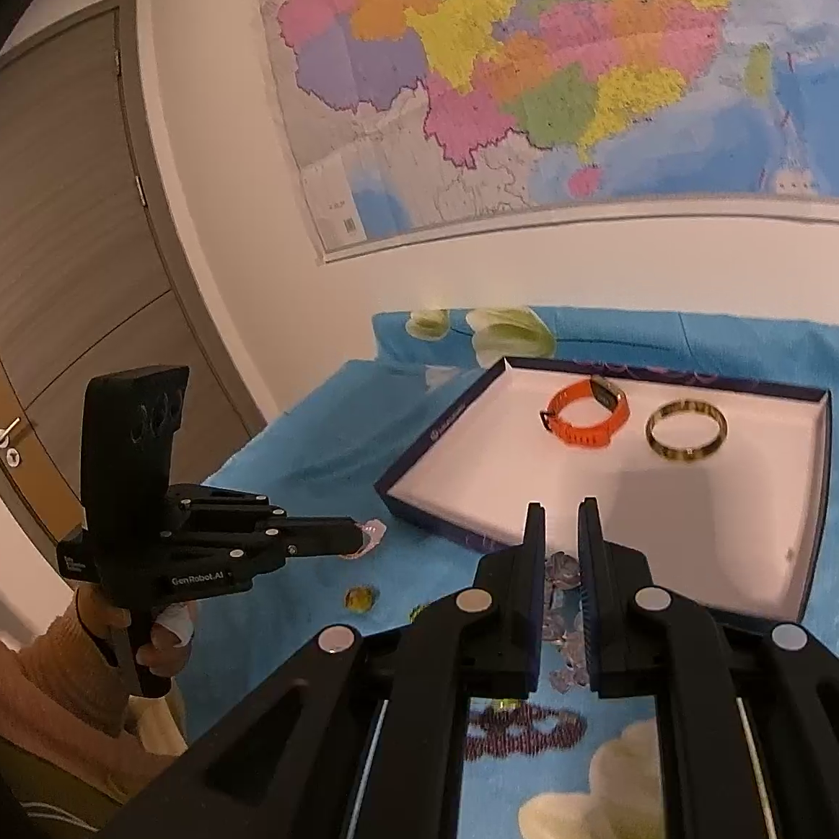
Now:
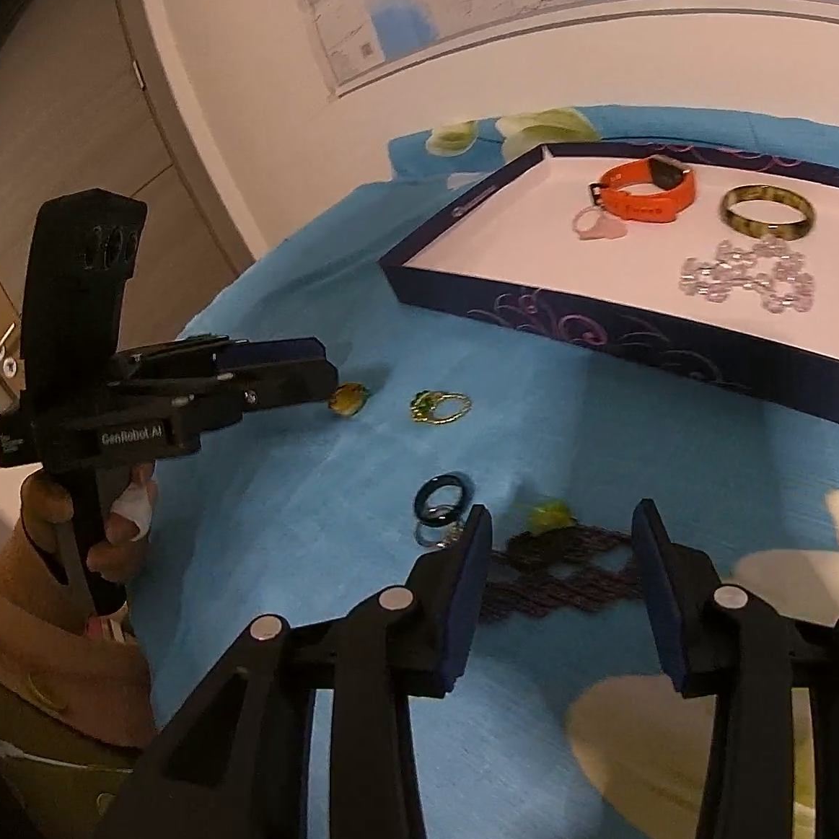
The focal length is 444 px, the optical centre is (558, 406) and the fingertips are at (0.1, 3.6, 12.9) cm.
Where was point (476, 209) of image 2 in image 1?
[449, 429]
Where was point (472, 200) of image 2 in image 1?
[445, 421]
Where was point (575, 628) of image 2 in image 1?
[523, 764]
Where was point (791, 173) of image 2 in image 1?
[710, 385]
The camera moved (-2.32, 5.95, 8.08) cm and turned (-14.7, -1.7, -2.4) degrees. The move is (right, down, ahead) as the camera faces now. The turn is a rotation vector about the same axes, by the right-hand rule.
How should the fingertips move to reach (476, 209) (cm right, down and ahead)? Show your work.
Match in image 1: (449, 429)
Lens distortion: too large to triangulate
Estimated depth ~ 28.9 cm
Right of the camera ~ -5.8 cm
Down from the camera ~ -14.0 cm
From the fingertips = (right, down, depth) - fingertips = (-5.8, -14.0, 28.9) - (0.1, 3.6, 12.9) = (-5.9, -17.6, 16.0) cm
Between the fingers? no
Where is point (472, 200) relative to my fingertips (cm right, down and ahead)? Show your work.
Match in image 1: (445, 421)
Lens distortion: too large to triangulate
Estimated depth ~ 28.6 cm
Right of the camera ~ -6.1 cm
Down from the camera ~ -14.6 cm
From the fingertips = (right, down, depth) - fingertips = (-6.1, -14.6, 28.6) - (0.1, 3.6, 12.9) = (-6.2, -18.2, 15.7) cm
Between the fingers? no
